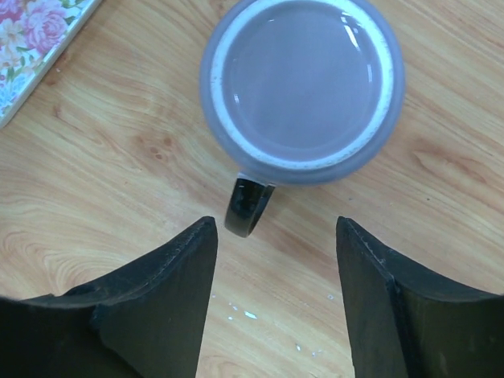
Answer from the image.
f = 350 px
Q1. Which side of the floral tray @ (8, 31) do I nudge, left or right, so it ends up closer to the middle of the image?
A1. left

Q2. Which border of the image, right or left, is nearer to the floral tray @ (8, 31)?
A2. left

